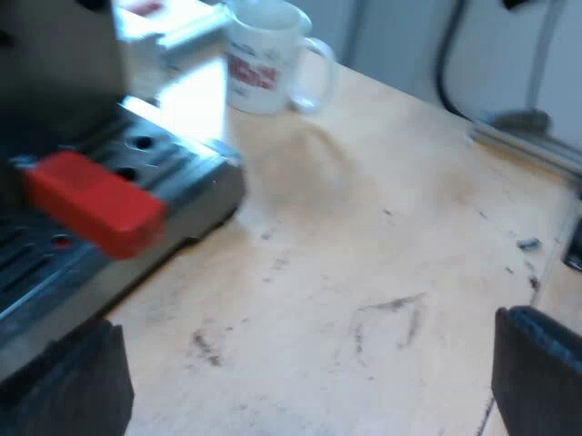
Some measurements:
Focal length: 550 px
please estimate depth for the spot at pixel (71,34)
39.6 cm
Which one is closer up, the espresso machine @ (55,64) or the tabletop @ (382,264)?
the espresso machine
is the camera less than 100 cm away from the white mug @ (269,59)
yes
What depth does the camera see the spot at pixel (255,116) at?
58.8 cm
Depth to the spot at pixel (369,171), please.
55.0 cm
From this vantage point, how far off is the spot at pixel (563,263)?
49.5 cm
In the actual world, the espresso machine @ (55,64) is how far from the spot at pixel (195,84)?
23.0 cm
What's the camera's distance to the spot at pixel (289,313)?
40.6 cm
